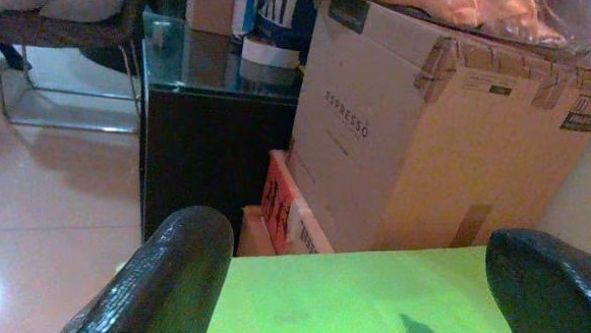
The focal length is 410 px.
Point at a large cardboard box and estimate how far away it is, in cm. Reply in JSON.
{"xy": [439, 136], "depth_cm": 47.1}
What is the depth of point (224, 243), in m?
0.092
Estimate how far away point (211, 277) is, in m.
0.086
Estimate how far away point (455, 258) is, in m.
0.536
